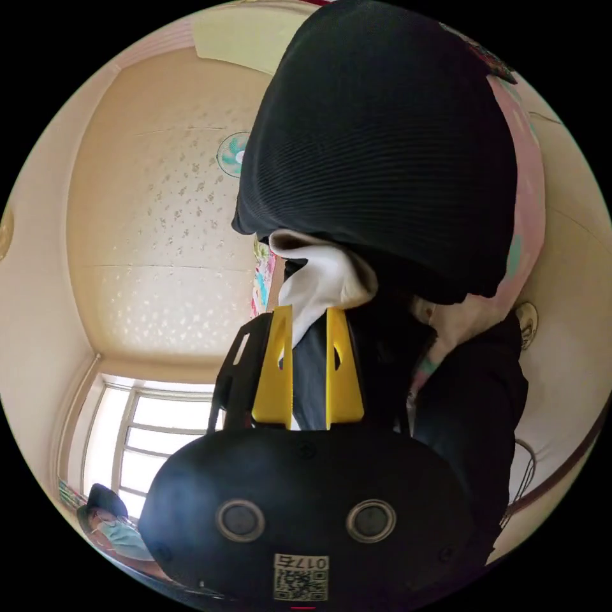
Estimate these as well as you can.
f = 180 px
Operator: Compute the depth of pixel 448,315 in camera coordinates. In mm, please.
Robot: 119 millimeters.
